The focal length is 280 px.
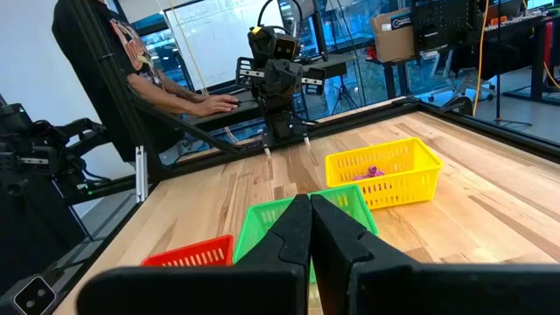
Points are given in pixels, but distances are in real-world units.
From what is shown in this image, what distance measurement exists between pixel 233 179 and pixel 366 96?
3159mm

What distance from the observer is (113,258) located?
46.6cm

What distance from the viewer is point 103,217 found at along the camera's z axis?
111.64 inches

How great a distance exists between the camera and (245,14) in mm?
3005

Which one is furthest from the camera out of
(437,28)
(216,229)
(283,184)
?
(437,28)

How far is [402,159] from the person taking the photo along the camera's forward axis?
464 millimetres

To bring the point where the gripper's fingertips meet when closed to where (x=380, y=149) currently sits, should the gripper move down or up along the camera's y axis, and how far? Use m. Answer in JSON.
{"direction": "up", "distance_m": 0.031}

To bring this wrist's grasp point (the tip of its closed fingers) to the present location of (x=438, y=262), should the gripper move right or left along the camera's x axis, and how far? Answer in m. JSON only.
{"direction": "right", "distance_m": 0.149}

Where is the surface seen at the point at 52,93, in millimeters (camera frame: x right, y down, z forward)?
(-2194, -599, 2630)

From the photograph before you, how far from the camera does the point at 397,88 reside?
3.445 metres

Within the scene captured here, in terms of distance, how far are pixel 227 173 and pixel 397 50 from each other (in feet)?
6.679

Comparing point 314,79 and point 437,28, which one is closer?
point 314,79

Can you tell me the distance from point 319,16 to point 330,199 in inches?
41.51

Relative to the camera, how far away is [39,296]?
1.209ft

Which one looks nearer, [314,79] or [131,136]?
[314,79]

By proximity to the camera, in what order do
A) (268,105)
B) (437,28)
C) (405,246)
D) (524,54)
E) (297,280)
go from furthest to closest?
(524,54) → (437,28) → (268,105) → (405,246) → (297,280)

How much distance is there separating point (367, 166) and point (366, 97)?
3225 millimetres

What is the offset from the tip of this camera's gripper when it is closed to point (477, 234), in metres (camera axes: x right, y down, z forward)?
(0.204, 0.068, 0.204)

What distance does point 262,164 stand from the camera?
68.8 centimetres

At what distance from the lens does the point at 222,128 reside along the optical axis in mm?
1164

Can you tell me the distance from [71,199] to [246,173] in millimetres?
520

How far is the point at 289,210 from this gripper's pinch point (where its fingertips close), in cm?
2.4

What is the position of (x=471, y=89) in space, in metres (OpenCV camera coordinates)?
(2.032, -0.732, 3.057)

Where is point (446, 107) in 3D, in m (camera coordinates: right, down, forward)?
(0.372, -0.114, 0.646)

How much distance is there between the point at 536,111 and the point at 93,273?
3.288 m

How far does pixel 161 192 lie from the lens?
691 mm

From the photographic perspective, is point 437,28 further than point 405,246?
Yes
